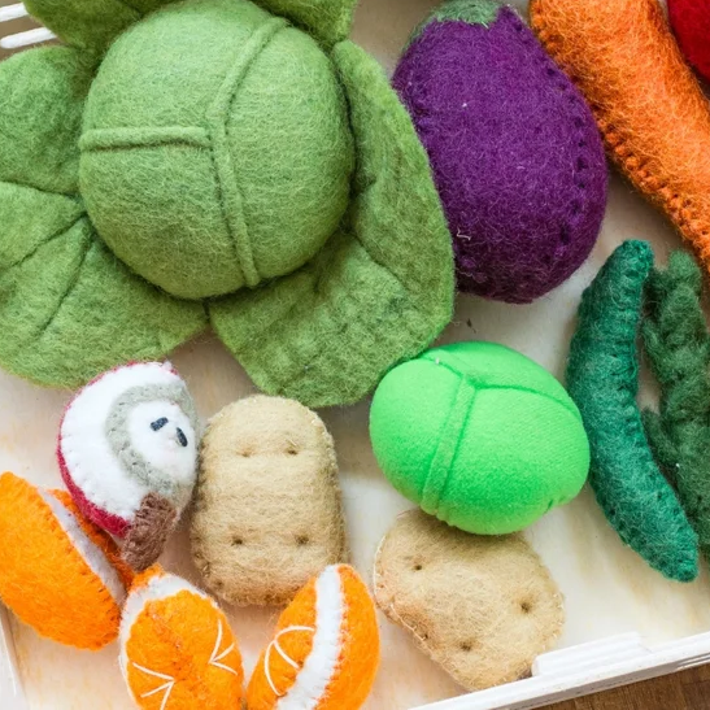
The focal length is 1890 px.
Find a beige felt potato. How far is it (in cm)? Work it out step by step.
Pixel: (266, 501)
Endpoints: (258, 602), (275, 397)
Span in pixels = sqrt((275 - 258)**2 + (602 - 397)**2) = 206 px
True span ~ 6.0 cm
Distance from the camera = focal length * true span / span in pixels = 1890 * 6.0 / 206 = 55.0 cm
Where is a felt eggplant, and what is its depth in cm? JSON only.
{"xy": [502, 138], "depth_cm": 53.8}
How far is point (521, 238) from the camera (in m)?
0.539
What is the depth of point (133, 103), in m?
0.537
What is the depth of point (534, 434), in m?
0.535
